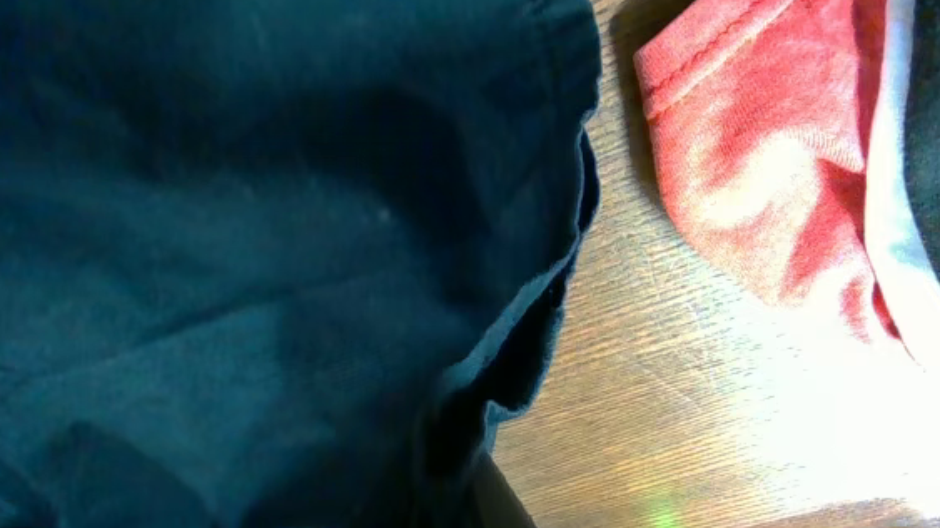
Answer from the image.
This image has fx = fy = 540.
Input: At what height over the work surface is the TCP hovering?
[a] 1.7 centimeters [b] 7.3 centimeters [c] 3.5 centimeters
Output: b
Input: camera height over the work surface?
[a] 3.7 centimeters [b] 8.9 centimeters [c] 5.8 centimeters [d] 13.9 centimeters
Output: d
